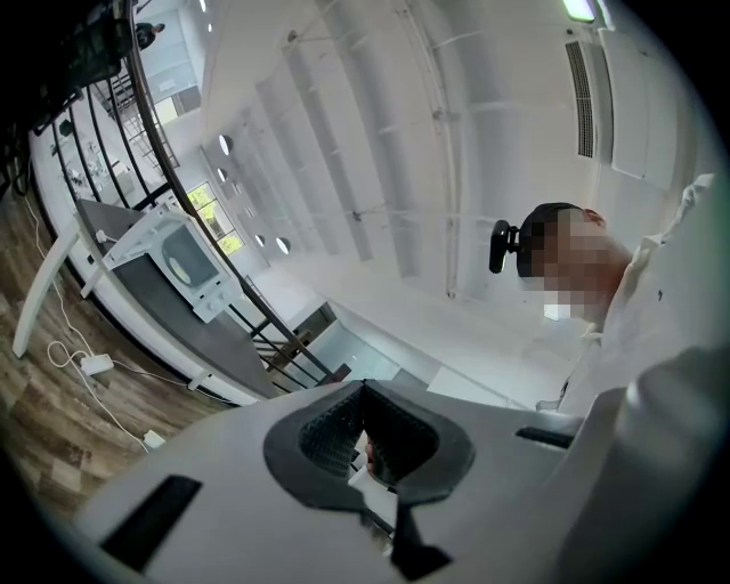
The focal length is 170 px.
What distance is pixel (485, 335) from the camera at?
2439 mm.
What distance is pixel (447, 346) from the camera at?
2582 mm.
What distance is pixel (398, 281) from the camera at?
4026 mm.
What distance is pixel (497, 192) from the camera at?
1636 mm.
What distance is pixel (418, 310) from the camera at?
3272 mm.
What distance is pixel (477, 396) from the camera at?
1966 mm.
